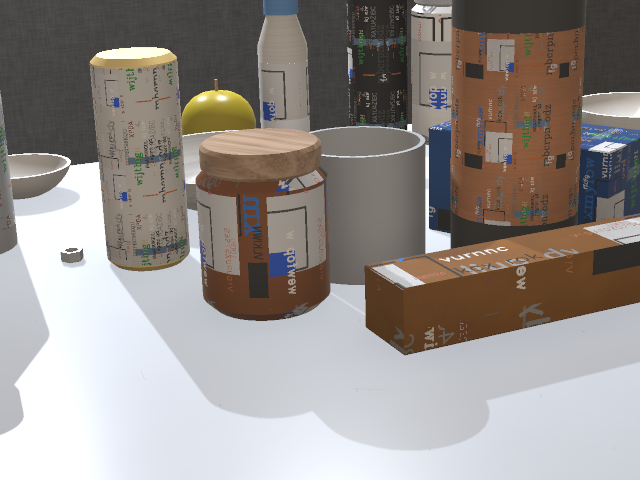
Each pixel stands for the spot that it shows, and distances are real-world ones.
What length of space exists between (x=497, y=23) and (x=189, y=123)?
1.295ft

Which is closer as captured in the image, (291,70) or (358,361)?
(358,361)

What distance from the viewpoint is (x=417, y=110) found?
3.363ft

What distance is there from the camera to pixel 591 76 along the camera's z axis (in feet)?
14.278

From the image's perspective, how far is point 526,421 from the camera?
20.74 inches

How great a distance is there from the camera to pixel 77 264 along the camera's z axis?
0.752 metres

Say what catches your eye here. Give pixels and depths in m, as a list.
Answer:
- mug (373,197): 0.685 m
- bottle (283,68): 0.996 m

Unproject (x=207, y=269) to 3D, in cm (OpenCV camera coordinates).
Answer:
(-6.3, 1.7, 65.4)

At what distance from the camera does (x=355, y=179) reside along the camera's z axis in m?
0.680

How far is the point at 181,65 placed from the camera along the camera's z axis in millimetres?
3674

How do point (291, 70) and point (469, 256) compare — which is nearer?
point (469, 256)

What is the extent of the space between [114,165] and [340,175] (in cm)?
14.2

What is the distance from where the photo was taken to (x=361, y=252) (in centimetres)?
69.4

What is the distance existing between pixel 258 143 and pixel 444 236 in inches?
7.47

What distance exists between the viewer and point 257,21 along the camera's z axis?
3740mm

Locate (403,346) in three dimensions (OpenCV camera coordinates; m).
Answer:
(0.043, 0.055, 0.598)

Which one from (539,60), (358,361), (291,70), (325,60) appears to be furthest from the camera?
(325,60)

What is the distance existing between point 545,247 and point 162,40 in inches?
122.41
